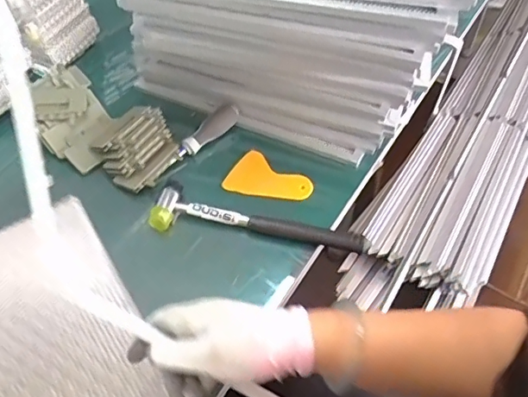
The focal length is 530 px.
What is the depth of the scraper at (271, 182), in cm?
64.9
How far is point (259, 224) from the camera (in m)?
0.593
